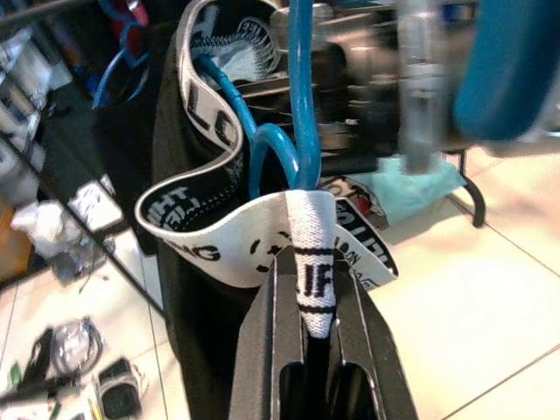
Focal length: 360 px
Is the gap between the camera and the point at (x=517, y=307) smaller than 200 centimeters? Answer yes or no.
yes
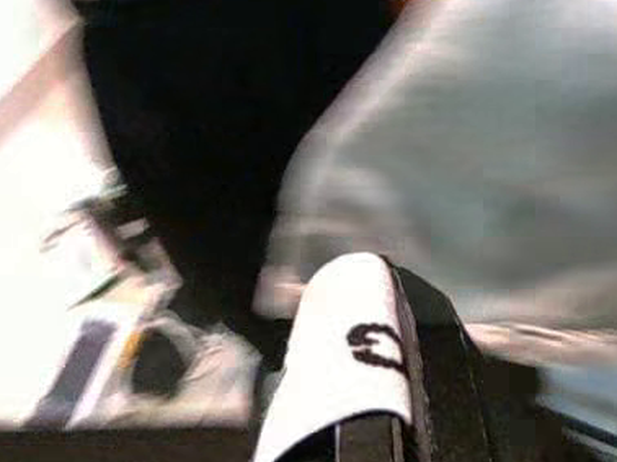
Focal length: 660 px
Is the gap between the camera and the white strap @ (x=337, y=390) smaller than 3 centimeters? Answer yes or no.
no
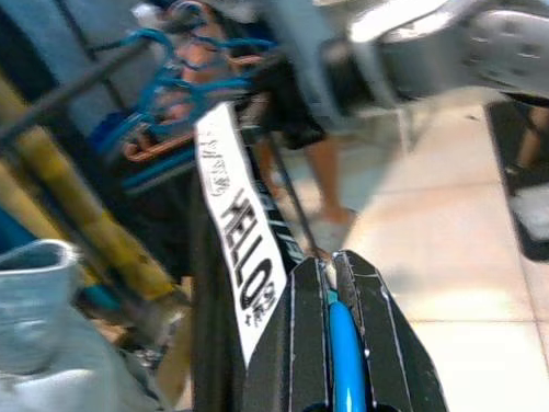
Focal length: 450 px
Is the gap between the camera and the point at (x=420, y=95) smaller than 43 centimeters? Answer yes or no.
yes
